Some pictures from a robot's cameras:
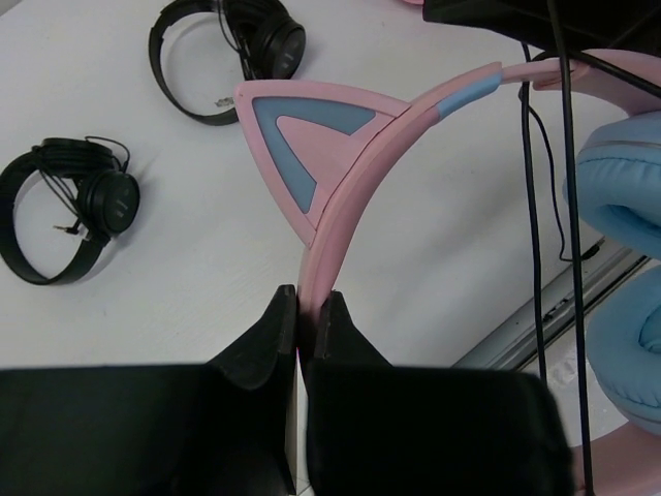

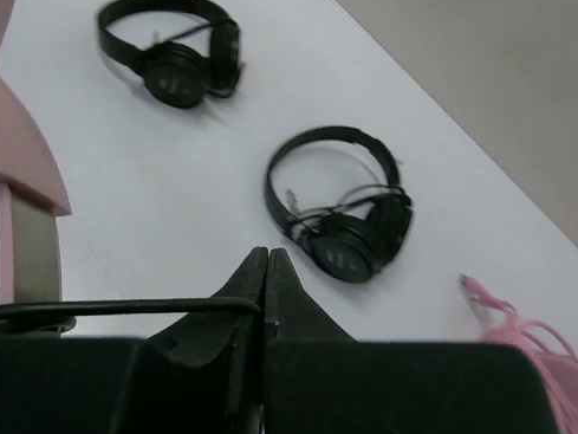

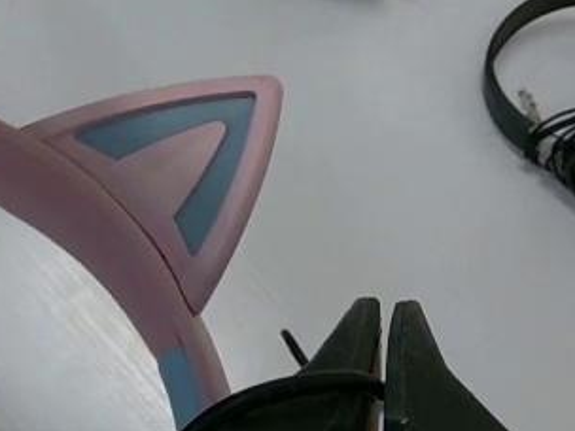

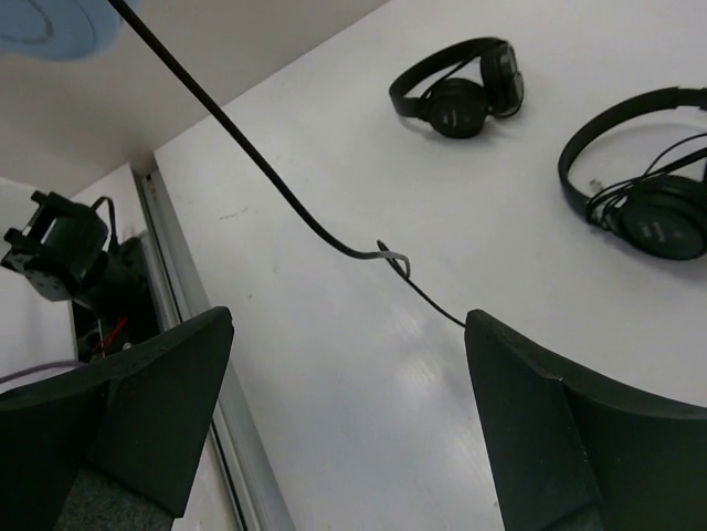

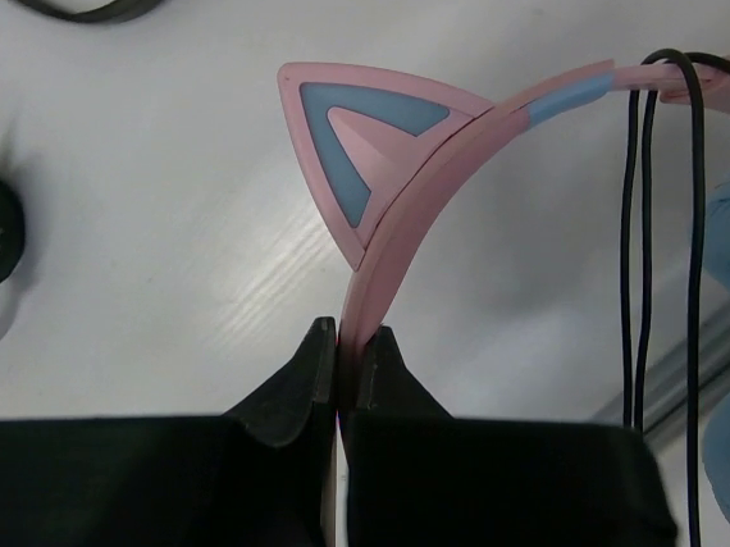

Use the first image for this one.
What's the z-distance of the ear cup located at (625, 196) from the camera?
roughly 0.145 m
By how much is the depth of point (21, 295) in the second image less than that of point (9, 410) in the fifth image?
0.256 m
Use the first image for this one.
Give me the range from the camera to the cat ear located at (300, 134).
roughly 0.112 m
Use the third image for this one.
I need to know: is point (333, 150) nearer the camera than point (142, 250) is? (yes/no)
no
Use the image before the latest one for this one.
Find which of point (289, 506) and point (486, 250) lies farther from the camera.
point (486, 250)
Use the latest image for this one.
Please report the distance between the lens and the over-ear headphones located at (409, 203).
roughly 0.119 m
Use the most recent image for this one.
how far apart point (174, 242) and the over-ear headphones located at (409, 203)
roughly 0.229 m
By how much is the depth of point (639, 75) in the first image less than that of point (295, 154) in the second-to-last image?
0.458 m
